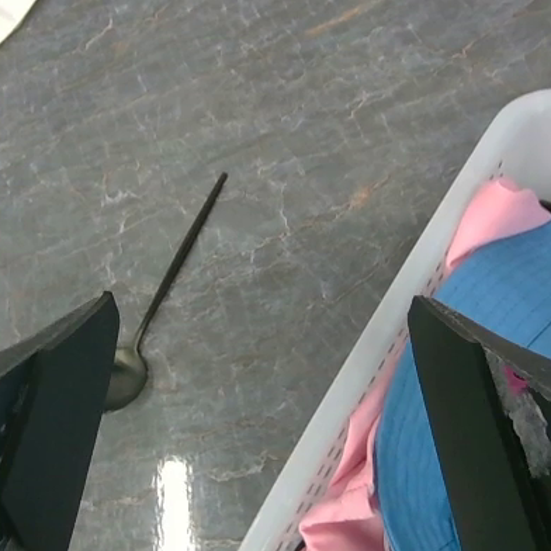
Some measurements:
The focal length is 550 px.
You're trying to reach the spoon handle seen at 189,243. Move left or right?
left
What distance along the pointing axis separates the jaws from the spoon handle seen at 189,243 in centimetres? Number only.
19.5
